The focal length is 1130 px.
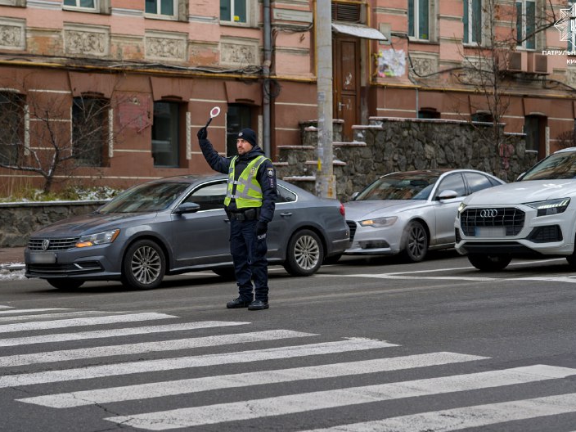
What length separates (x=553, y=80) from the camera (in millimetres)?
35155

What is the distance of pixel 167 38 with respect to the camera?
26990mm

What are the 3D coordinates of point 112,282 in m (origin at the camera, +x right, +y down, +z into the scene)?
(-2.62, 0.99, 16.79)

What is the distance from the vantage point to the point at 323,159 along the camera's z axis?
21424 mm

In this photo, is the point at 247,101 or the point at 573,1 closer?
the point at 247,101

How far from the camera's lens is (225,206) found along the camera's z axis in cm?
1208

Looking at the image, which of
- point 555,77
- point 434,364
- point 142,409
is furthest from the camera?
point 555,77

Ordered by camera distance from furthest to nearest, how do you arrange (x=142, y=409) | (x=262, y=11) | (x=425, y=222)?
(x=262, y=11) → (x=425, y=222) → (x=142, y=409)

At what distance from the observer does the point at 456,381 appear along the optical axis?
7.68 metres

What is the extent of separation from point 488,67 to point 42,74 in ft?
42.7

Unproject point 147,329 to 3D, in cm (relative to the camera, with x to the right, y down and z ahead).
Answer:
(-128, 104, 1029)

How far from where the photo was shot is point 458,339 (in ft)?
31.2

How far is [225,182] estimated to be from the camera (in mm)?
15942

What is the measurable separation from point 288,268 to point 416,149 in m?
13.3

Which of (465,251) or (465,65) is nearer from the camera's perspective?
(465,251)

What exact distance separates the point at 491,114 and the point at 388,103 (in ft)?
11.9

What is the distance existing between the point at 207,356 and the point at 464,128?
73.3 feet

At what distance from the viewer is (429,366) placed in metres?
8.26

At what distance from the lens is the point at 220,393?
288 inches

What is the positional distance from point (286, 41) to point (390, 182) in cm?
974

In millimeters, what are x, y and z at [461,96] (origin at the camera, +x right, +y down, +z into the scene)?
(5084, -3481, 32956)

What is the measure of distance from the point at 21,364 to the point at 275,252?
787 cm

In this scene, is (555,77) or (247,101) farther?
(555,77)
